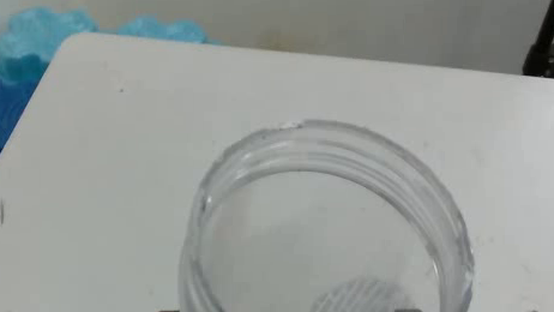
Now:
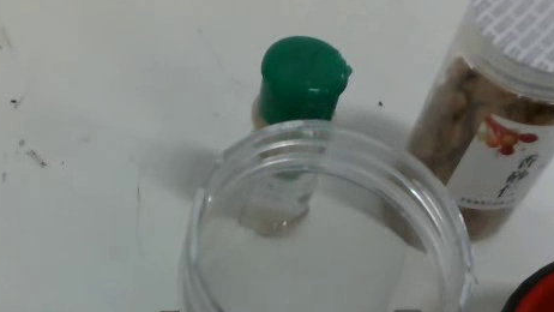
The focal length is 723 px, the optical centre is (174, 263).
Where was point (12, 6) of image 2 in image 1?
[13, 293]
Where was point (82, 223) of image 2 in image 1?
out of view
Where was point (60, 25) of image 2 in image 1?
[49, 304]
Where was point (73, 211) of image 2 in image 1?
out of view
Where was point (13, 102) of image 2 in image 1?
out of view
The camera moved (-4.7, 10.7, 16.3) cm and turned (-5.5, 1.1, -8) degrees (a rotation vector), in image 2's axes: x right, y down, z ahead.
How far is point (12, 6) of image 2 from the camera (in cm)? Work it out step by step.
Match in image 1: (13, 293)
Lens distortion: small
Without the rotation = (13, 293) rotated by (5.5, -1.1, 8) degrees = (0, 200)
Parallax in y = 200 - 6 = 194 px
Pixels from centre = 200 - 263 = -63 px
Depth = (focal length × move down - pixels from centre × move ahead) / parallax = (723 × 10.7 - (-63) × 16.3) / 194 = (7736.1 - (-1026.9)) / 194 = 8763 / 194 = 45.2 cm
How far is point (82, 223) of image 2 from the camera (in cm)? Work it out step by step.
Match in image 1: out of view, so can't triangulate
Depth by eye ≈ 37.1 cm
